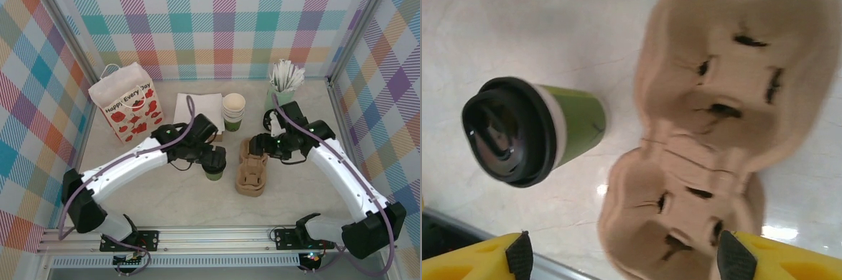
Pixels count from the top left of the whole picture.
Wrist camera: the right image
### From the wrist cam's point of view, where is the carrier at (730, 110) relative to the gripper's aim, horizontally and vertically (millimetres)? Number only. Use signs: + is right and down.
(+73, -7)

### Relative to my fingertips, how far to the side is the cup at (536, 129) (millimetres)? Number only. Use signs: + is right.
-62

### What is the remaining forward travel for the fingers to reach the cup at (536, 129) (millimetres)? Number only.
118

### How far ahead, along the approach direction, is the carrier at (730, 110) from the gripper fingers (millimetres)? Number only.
112

